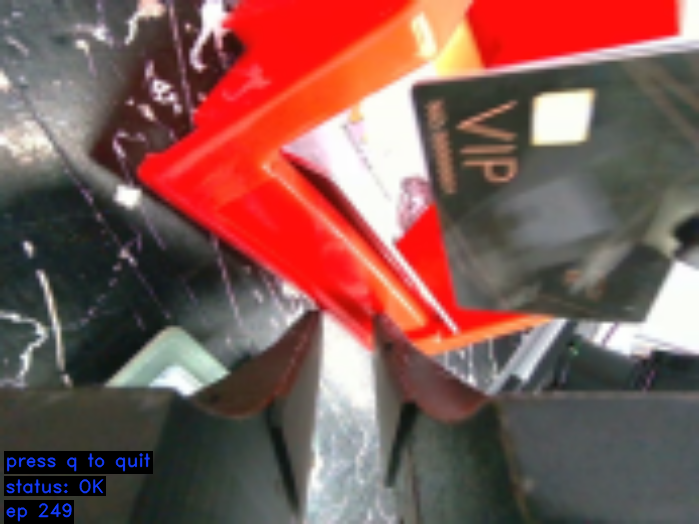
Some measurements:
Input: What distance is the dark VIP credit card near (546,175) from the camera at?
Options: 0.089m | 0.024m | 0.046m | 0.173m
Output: 0.089m
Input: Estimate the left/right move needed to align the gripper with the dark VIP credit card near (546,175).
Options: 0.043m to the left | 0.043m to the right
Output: 0.043m to the right
